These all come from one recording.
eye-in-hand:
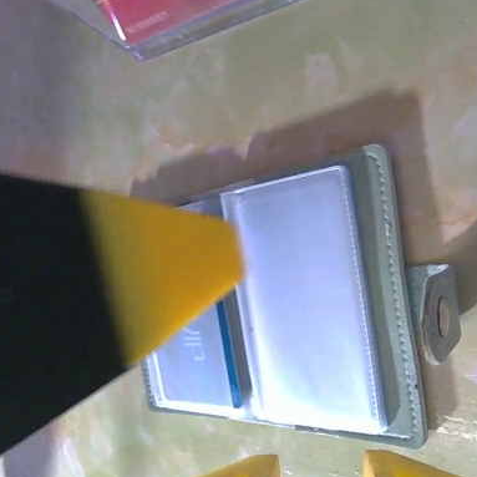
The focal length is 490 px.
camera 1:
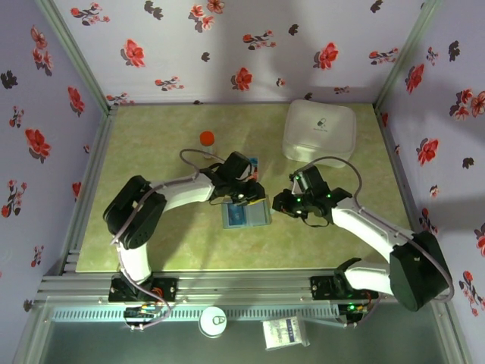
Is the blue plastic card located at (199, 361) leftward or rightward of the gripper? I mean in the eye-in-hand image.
It's left for the blue plastic card located at (199, 361).
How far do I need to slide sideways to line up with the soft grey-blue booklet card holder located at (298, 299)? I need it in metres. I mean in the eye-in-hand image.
0.007 m left, approximately.
